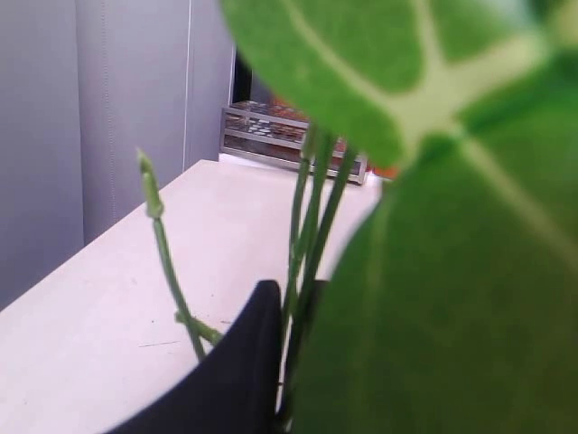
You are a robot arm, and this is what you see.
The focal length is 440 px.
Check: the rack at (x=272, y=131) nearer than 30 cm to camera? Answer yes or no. No.
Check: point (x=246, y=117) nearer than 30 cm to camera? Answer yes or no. No.
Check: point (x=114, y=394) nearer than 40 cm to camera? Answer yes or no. Yes.
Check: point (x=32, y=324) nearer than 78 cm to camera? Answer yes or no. Yes.
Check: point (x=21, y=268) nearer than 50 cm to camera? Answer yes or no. No.
